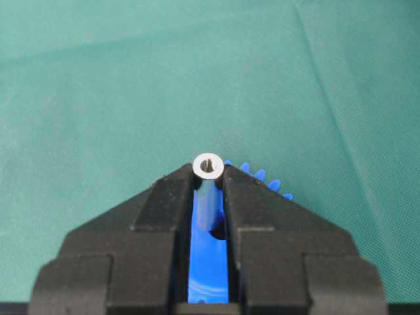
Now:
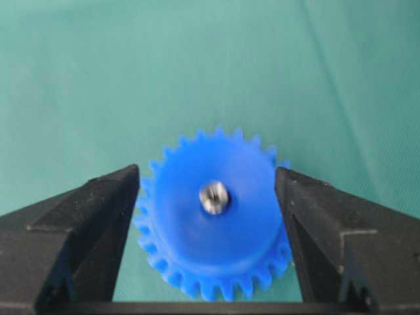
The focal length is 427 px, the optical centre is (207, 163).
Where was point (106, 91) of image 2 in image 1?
[121, 120]
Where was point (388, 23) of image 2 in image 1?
[386, 59]
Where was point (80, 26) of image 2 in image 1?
[97, 57]
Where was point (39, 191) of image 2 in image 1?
[57, 213]
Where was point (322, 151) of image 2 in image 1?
[323, 181]
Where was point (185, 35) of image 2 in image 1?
[195, 68]
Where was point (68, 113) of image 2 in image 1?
[85, 140]
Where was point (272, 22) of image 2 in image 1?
[277, 57]
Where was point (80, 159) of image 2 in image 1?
[95, 184]
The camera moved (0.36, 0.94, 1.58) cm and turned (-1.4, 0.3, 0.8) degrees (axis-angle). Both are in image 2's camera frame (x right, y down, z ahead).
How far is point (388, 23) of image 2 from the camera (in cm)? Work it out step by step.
In image 1: (386, 59)
Lens distortion: small
With the camera's turn undone = (386, 59) rotated by (1.4, -0.3, -0.8) degrees = (383, 46)
Parallax in y = 46 - 23 = 23 px
Pixels from centre = 46 - 163 = -117 px
Depth = (focal length × move down - pixels from centre × move ahead) / parallax = (427 × 0.94 - (-117) × 1.58) / 23 = (401.38 - (-184.86)) / 23 = 586.24 / 23 = 25.5 cm
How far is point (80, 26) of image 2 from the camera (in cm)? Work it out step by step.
In image 1: (97, 57)
Lens distortion: small
With the camera's turn undone = (97, 57) rotated by (1.4, -0.3, -0.8) degrees = (92, 47)
Parallax in y = 47 - 26 = 21 px
Pixels from centre = 47 - 163 = -116 px
Depth = (focal length × move down - pixels from centre × move ahead) / parallax = (427 × 0.94 - (-116) × 1.58) / 21 = (401.38 - (-183.28)) / 21 = 584.66 / 21 = 27.8 cm
